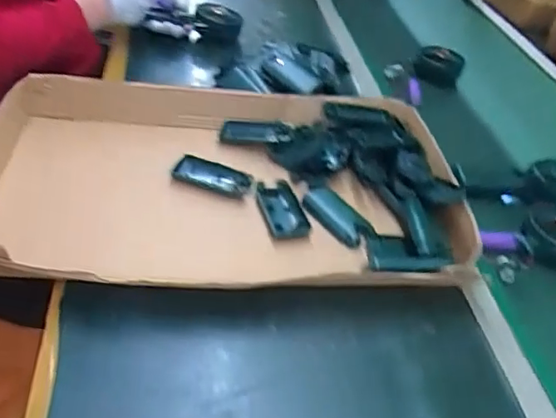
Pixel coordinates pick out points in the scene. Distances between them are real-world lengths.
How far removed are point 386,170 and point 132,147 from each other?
0.34 metres

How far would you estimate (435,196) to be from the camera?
600 millimetres

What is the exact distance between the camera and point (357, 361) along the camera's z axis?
0.48 metres

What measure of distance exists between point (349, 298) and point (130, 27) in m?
0.60

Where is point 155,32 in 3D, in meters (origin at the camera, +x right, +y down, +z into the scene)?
(-0.204, -0.294, 0.920)

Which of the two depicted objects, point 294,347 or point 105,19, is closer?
point 294,347

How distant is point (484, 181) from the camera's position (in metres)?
0.75

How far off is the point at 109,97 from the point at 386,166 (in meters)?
0.36

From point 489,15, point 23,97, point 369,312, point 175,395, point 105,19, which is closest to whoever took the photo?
point 175,395

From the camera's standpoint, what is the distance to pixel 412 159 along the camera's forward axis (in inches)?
26.25

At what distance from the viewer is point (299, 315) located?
53.0 cm

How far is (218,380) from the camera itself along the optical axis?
1.509 ft

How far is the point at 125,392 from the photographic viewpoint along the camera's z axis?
17.66 inches

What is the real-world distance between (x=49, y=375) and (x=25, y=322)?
21.6 cm

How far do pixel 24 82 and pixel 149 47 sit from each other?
0.29 meters

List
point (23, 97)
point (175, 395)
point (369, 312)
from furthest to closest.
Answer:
point (23, 97), point (369, 312), point (175, 395)

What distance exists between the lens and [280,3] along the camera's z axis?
3.677 ft

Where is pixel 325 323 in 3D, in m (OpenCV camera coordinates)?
(0.045, 0.107, 0.515)

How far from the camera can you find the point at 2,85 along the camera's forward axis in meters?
0.73

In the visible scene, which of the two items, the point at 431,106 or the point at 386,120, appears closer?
the point at 386,120

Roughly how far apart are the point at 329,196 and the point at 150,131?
0.26m

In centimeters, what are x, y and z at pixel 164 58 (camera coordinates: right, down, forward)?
(-19.4, -25.6, 93.7)

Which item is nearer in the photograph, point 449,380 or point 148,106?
point 449,380
